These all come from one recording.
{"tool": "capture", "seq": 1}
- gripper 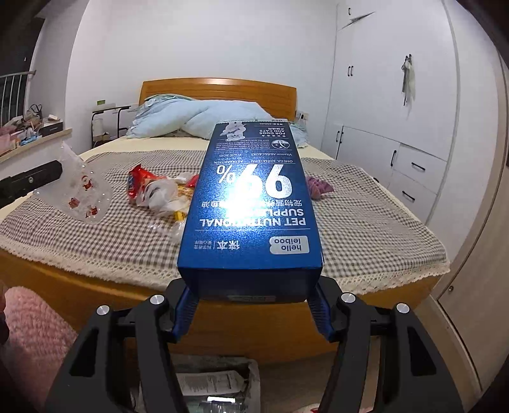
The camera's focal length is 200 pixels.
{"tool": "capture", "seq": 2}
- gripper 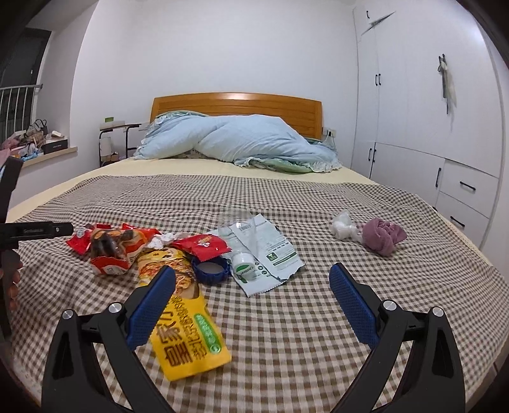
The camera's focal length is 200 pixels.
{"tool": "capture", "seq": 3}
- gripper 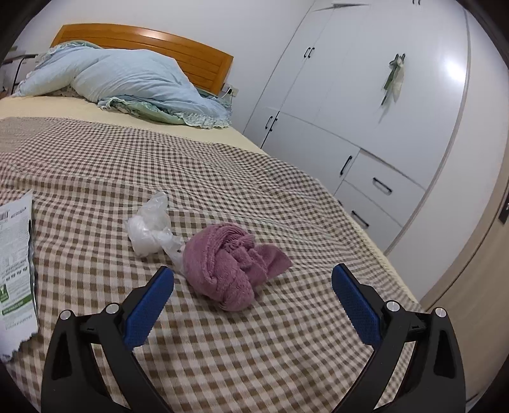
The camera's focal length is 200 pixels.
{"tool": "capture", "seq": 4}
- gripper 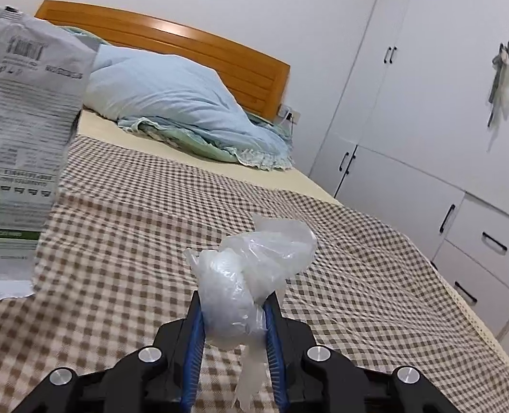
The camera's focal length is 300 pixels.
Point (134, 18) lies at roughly 1.462 m from the camera.
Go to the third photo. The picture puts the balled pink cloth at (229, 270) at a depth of 0.142 m.
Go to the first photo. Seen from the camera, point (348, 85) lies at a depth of 1.572 m.
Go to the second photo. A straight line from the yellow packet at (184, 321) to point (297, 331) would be 0.116 m long.
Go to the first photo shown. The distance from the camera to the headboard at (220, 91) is 1.818 m.
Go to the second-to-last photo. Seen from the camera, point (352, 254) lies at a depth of 0.349 m.
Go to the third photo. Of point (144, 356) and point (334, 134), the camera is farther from point (334, 134).
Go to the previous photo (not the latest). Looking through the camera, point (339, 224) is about 0.429 m away.
